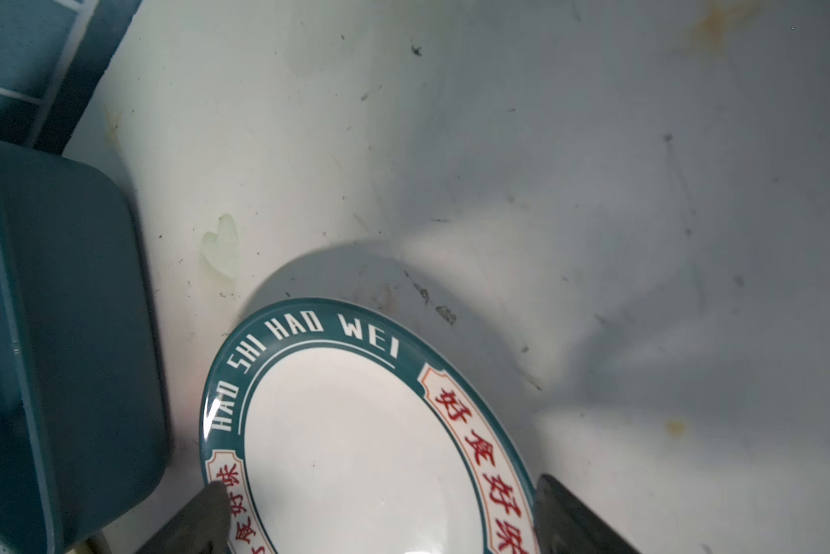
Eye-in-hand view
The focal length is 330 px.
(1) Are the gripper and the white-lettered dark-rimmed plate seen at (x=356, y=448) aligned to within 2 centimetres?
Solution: Nope.
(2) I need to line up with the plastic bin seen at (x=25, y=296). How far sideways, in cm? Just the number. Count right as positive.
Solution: -17.1
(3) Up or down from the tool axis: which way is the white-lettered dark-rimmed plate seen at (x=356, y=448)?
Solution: down
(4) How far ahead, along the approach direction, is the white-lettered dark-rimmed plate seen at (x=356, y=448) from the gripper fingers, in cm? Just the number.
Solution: 4.9
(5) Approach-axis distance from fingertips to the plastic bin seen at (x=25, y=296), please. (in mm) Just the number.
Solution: 81
